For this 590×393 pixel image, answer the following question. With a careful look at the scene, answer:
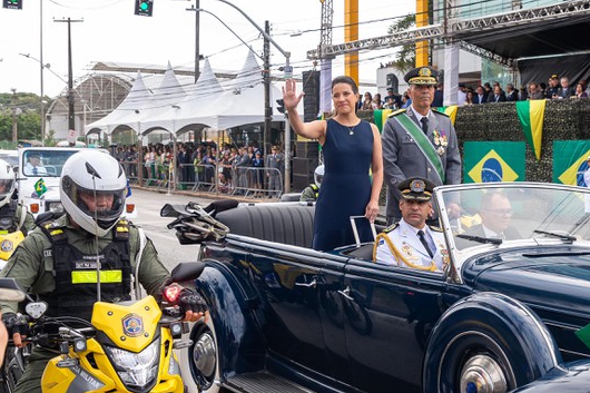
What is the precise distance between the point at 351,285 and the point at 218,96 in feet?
98.2

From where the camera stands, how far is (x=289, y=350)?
5823 mm

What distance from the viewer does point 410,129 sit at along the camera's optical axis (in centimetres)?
643

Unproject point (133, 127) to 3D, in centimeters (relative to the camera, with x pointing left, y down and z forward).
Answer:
(690, -293, 3824)

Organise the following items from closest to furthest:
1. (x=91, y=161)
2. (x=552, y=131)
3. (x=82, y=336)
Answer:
(x=82, y=336) → (x=91, y=161) → (x=552, y=131)

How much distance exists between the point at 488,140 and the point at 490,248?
1751 cm

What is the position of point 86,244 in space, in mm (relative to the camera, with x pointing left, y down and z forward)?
(996, 232, 4267)

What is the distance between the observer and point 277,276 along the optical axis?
230 inches

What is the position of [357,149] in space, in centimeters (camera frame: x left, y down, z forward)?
(-45, -33, 622)

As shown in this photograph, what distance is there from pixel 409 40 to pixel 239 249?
73.2 ft

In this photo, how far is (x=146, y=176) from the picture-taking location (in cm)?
4064

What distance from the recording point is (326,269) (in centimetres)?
532

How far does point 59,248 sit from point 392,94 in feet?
77.5

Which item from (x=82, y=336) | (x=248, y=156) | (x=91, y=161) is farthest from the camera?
(x=248, y=156)

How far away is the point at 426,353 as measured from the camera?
4354 mm

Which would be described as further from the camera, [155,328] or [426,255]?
[426,255]

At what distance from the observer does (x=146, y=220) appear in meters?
22.1

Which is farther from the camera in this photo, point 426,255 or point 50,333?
point 426,255

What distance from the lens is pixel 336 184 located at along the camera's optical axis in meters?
6.16

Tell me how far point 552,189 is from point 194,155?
3170 cm

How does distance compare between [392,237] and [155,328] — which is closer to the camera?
[155,328]

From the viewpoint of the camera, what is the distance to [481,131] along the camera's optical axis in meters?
21.9

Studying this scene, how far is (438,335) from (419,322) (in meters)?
0.36
